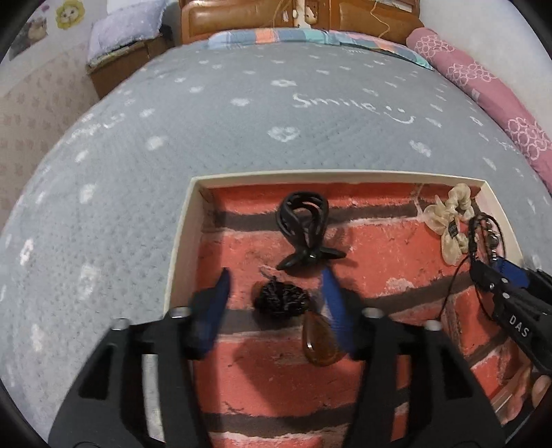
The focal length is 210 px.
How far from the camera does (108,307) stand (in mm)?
130

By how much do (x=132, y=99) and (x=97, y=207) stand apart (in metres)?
0.413

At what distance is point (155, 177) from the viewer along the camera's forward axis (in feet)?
0.718

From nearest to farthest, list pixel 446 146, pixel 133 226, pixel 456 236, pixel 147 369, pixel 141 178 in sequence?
pixel 147 369 < pixel 456 236 < pixel 133 226 < pixel 141 178 < pixel 446 146

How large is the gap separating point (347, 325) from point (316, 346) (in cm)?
5.0

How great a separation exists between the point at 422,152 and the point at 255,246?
0.269m

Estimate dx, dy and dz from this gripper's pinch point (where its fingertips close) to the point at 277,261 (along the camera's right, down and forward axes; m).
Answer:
(0.002, -0.004, 0.025)

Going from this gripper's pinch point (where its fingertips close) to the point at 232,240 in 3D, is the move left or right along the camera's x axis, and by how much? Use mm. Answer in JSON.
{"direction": "left", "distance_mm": 34}

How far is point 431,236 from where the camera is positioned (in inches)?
6.36

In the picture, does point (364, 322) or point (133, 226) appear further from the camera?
point (133, 226)

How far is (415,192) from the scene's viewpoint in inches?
7.05

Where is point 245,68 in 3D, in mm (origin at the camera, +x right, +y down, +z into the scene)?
(-83, -415, 474)

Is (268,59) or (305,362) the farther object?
(268,59)

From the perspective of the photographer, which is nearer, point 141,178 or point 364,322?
point 364,322

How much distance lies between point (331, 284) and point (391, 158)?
203 millimetres

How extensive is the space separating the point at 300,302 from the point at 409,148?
0.264 metres

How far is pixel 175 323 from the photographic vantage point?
69 mm

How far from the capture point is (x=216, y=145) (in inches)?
9.80

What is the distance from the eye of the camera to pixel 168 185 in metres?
0.210

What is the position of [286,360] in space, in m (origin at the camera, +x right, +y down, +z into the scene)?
(0.007, 0.090, 0.115)

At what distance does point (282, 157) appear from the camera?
0.750ft

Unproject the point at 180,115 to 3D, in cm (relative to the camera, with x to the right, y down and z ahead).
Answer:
(-16.5, -18.1, 31.2)

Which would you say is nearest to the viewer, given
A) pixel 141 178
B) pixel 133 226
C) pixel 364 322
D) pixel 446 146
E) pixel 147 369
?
pixel 364 322

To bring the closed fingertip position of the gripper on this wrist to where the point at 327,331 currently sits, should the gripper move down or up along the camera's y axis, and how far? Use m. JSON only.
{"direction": "down", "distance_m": 0.035}

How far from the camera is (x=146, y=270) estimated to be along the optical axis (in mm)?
153

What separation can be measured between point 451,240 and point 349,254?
0.101 metres

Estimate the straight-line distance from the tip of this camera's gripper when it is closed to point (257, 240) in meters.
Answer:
0.042
